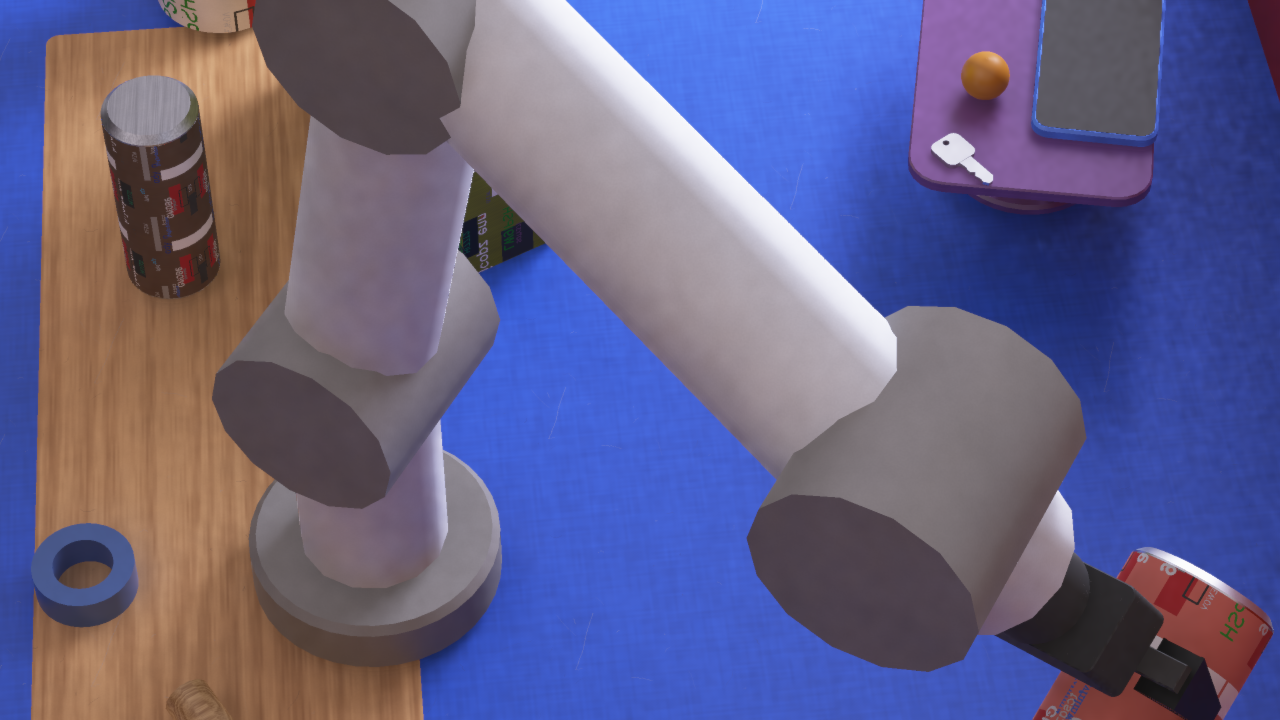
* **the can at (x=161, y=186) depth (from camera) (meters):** 1.86
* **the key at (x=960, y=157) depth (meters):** 1.89
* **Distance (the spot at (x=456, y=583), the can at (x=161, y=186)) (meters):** 0.28
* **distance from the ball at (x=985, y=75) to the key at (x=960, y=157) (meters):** 0.05
